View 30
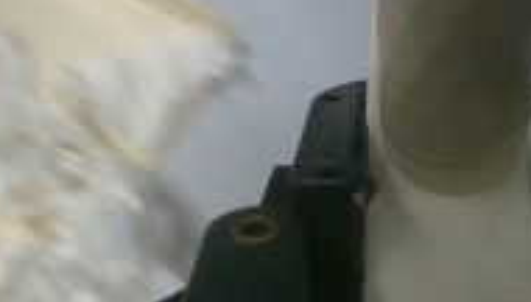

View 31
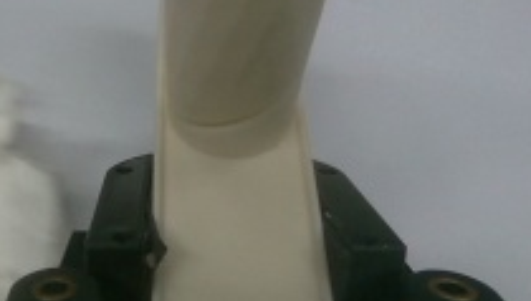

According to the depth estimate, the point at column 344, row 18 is 25.3 cm from the camera.
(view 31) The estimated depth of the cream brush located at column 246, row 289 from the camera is 8.0 cm.
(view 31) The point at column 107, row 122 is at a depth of 20.1 cm.
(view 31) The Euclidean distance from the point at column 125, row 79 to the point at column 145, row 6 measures 4.4 cm.
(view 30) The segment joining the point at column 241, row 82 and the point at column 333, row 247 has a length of 15.7 cm.
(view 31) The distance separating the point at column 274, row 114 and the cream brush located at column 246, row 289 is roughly 2.9 cm.
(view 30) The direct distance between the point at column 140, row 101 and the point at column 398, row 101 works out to 16.5 cm.
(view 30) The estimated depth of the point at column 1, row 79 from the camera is 23.7 cm.
